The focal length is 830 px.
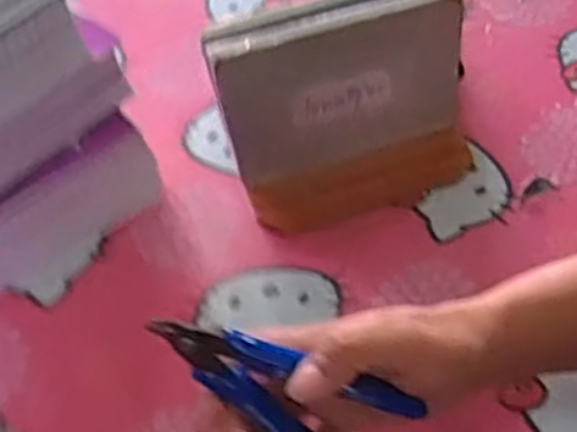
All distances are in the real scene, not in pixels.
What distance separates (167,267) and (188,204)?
45 millimetres

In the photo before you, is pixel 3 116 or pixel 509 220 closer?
pixel 3 116

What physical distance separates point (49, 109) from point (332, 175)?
0.171m

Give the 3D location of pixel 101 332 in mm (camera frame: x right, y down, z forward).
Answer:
(-106, 67, 504)

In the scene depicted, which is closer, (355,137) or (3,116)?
(3,116)

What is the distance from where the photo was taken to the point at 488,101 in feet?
1.855

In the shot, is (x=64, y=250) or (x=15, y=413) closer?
(x=15, y=413)

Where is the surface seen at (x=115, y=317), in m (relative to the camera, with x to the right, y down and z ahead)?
(-0.100, 0.059, 0.510)

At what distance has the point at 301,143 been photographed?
1.699 feet

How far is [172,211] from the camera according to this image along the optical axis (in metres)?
0.549

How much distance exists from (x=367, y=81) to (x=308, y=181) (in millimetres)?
75

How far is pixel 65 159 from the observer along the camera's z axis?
20.14 inches

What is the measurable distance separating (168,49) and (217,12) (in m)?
0.050

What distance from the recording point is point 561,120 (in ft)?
1.811

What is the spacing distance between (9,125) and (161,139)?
14.3 cm

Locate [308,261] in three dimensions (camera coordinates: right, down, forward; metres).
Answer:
(0.013, 0.027, 0.509)

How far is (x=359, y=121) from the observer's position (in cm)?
51.8

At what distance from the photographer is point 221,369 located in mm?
357

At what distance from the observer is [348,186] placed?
0.529m

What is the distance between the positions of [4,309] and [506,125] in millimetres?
335

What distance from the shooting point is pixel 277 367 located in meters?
0.348
